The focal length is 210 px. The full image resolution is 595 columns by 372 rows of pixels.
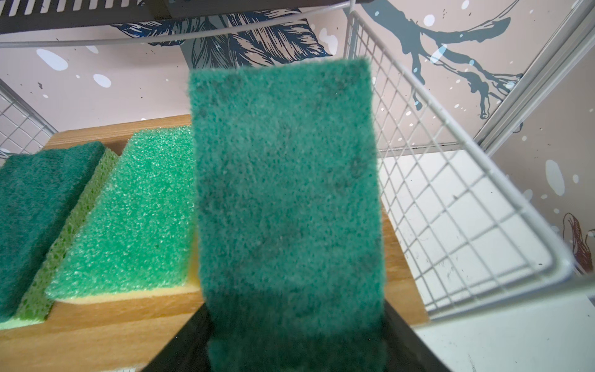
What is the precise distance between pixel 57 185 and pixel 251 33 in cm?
31.4

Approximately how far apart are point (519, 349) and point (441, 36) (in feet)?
1.528

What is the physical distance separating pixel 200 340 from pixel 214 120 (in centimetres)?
6.9

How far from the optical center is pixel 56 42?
31.9 centimetres

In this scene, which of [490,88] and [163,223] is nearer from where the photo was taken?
[163,223]

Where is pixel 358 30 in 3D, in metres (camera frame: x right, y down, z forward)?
(0.103, -0.237, 0.347)

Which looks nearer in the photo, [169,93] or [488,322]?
[488,322]

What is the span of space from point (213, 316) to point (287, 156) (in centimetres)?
5.6

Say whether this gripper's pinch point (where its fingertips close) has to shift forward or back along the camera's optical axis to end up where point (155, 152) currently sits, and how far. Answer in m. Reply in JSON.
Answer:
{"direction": "forward", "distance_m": 0.060}

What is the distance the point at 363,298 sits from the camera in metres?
0.069

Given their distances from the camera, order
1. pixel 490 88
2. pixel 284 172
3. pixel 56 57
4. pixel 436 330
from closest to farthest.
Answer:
pixel 284 172 → pixel 436 330 → pixel 56 57 → pixel 490 88

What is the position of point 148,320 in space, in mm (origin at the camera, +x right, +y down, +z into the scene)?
(-78, 68, 111)

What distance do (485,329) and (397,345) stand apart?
0.375m

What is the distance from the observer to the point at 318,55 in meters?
0.371

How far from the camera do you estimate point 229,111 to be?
6.9cm

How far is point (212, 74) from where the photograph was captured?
0.069 meters

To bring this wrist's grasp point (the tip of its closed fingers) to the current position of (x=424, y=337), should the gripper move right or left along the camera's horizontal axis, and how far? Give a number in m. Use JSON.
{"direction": "right", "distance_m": 0.188}

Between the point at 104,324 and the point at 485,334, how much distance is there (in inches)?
17.52

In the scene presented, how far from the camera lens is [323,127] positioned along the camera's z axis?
0.069 metres

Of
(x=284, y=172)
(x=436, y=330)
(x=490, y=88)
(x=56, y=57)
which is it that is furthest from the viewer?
(x=490, y=88)

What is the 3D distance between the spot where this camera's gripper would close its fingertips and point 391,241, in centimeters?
6.8

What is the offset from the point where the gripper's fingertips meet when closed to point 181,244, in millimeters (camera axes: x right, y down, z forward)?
(-60, -20, 17)

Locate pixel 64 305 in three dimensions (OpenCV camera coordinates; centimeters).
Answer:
(-13.0, 6.4, 11.7)

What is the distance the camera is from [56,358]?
4.10 inches

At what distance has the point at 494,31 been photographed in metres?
0.358

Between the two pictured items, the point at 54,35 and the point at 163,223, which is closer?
the point at 163,223

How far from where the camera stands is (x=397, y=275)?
114 millimetres
